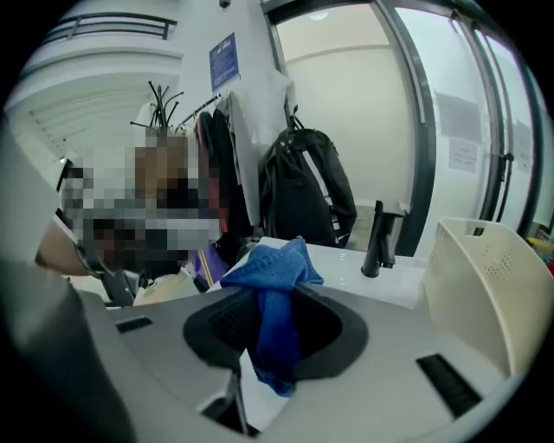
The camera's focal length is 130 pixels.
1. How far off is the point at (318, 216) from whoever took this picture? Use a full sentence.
The distance between the lens and the point at (318, 216) is 0.454 meters.
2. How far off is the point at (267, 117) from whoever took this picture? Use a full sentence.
The distance between the lens and the point at (267, 117) is 0.522 meters.
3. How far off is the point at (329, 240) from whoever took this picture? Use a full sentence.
The distance between the lens and the point at (329, 240) is 0.483 meters.
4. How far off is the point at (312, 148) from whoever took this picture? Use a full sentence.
The distance between the lens and the point at (312, 148) is 0.505 meters.
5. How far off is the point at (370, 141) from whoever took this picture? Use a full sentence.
The distance between the lens and the point at (370, 141) is 0.707 meters.
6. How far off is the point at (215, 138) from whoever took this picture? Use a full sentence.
The distance between the lens and the point at (215, 138) is 0.527 meters.
